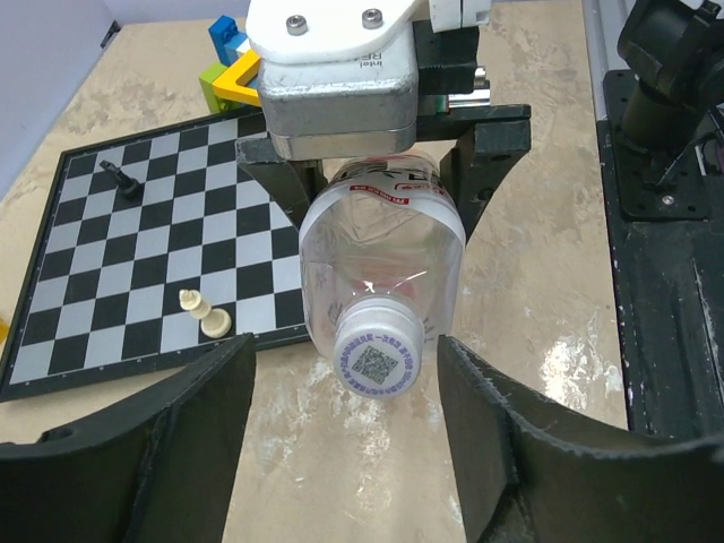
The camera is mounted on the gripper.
Operator: Suppose a robot drags the white pawn a little to the left. Relative to the image, is that away from the centre or toward the centre?
[A] toward the centre
[B] away from the centre
Robot: B
Operator: After a horizontal mirror of the image, is the white pawn found to the right or left of the labelled bottle at (382, 232)?
[A] right
[B] left
Robot: A
Operator: Stretching a string straight from the camera to each, which of the white pawn or the labelled bottle at (382, 232) needs more string?
[A] the labelled bottle
[B] the white pawn
Robot: B
Operator: Imagine walking toward the camera from a point far beyond both objects along its line of sight. Which would you reach first, the white pawn or the white cap at (380, 333)?
[A] the white cap
[B] the white pawn
Robot: B
